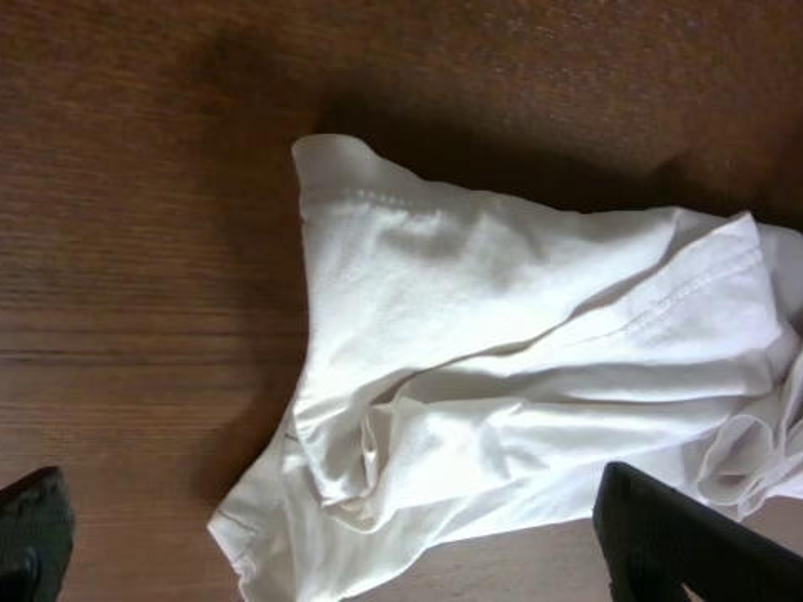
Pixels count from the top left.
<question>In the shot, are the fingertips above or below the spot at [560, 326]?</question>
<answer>below</answer>
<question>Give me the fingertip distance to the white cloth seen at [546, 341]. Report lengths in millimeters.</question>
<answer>115</answer>
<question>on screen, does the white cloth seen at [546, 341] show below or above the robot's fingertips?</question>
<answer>above</answer>
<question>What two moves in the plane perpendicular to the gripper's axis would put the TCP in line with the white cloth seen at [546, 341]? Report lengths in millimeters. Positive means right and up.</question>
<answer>(71, -20)</answer>
